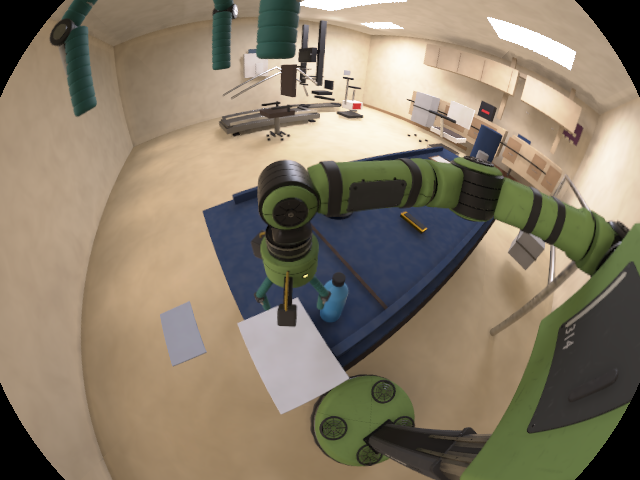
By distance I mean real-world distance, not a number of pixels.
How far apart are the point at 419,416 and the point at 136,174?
513.3 cm

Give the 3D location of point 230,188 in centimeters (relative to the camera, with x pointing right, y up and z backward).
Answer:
(-112.7, 64.9, -244.4)

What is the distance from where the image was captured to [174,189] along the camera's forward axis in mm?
2424

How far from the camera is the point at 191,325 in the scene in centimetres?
50.0

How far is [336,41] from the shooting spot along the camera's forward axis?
205.80 inches

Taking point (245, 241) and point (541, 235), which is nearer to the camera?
point (541, 235)

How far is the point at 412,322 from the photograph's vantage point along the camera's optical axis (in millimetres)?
1397

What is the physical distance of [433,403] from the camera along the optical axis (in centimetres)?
96.0

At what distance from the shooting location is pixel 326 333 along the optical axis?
0.61 metres

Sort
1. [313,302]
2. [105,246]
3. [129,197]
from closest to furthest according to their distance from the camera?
[313,302] → [105,246] → [129,197]

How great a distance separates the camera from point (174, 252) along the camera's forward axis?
1.69 meters

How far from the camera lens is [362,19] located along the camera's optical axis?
363.9cm

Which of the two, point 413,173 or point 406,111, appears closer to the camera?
point 413,173

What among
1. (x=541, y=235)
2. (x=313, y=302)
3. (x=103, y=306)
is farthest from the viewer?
(x=103, y=306)

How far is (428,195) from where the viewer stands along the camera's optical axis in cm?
24.2

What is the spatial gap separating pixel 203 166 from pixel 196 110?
12.109ft

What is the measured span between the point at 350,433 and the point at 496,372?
1.32 meters

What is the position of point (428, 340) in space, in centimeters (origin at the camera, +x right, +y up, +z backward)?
(79.9, -74.0, -129.1)

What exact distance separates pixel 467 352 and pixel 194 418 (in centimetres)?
197.7

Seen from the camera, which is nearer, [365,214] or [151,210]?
[365,214]

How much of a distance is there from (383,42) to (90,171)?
31.377 ft

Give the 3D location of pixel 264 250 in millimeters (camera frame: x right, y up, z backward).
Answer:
(-76, -14, -283)

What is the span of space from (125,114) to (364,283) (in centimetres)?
712.8
